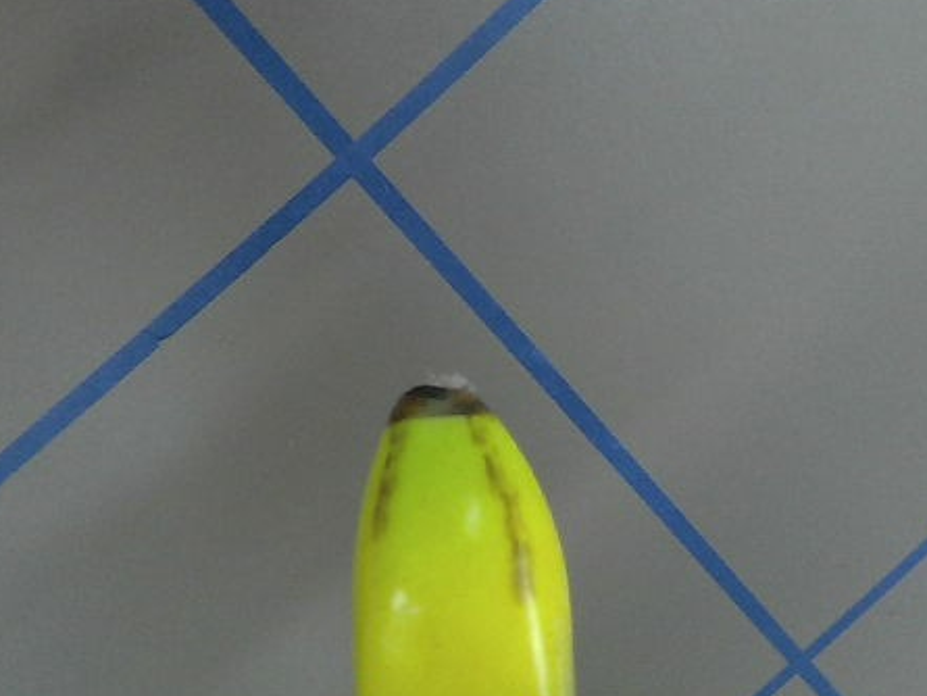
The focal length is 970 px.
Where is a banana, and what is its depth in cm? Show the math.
Location: (463, 605)
Edges: (357, 552), (561, 552)
Size in pixels = 561 - 357 = 204 px
Actual size ≈ 3.8 cm
Distance from the camera = focal length * actual size / size in pixels = 970 * 3.8 / 204 = 18.1 cm
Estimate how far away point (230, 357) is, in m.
0.39
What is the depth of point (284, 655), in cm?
44.1
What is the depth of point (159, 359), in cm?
38.3
